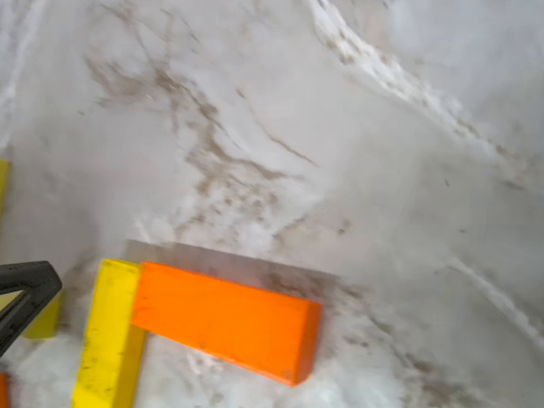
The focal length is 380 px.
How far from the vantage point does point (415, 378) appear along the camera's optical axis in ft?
0.424

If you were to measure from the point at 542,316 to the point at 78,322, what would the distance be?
222 millimetres

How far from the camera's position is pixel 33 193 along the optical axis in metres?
0.268

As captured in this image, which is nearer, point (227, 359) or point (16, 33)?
point (227, 359)

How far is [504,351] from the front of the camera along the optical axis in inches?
4.70

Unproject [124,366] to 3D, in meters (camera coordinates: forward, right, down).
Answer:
(0.178, -0.071, 0.073)

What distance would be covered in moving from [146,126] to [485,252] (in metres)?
0.182

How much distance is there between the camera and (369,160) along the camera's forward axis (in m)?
0.153

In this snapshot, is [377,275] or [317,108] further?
[317,108]

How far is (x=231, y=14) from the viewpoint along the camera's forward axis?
207 mm

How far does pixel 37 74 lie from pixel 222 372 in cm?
26.7

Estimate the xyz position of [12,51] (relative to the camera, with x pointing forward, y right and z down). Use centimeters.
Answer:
(32.7, -22.4, -12.2)

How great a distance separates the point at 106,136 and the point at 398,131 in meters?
0.177

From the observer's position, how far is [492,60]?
0.139 meters

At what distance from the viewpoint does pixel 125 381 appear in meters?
0.180

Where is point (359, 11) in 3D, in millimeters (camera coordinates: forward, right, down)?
(170, 38, -78)

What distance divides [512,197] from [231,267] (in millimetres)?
112

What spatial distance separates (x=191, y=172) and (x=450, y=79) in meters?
0.124

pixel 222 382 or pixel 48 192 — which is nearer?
pixel 222 382

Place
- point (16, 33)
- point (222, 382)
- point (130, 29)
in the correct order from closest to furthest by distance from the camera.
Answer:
point (222, 382)
point (130, 29)
point (16, 33)

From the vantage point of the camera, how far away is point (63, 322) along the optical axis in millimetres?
224

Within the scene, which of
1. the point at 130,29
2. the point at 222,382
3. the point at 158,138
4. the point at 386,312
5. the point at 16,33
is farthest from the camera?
the point at 16,33

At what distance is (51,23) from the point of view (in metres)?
0.301
